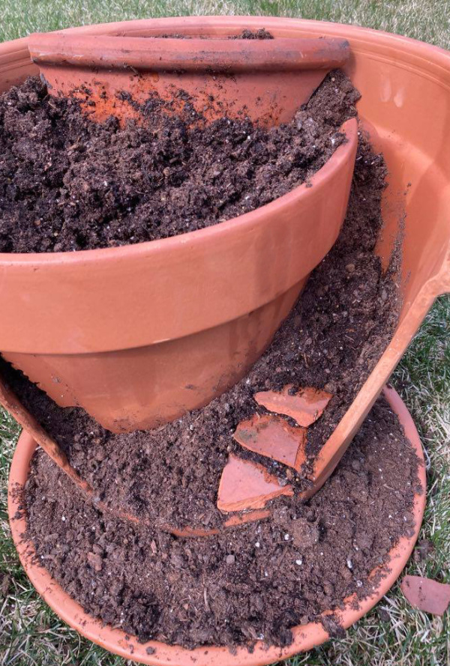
**Question:** Does the broken terracotta pot located at (190, 71) lie beyond 20 cm of the camera? Format: JSON
**Answer:** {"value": true}

**Question:** Give me the depth of the terracotta pot rim located at (188, 53). (Unit: centimetres) Format: JSON
**Answer:** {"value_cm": 44.6}

**Question:** Who is nearer to the camera, the spot at (441, 500) or the spot at (418, 88)? Format: JSON
**Answer:** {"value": "spot at (418, 88)"}

**Question:** Looking at this photo, what's the depth of the spot at (24, 126), in centimetres? Format: JSON
**Answer:** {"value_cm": 48.4}

**Question:** Say whether the spot at (284, 378) is located less than 25 cm from the camera that shot this. Format: JSON
**Answer:** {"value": false}

**Question:** I need the actual distance from the terracotta pot rim located at (188, 53) to the broken terracotta pot located at (190, 71), not the on-screen one. (Unit: centimetres) Format: JSON
**Answer:** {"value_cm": 1.3}

**Question:** For the log: distance between the spot at (418, 88) and the spot at (441, 500), in centimetres? Format: JSON
**Answer:** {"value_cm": 40.6}

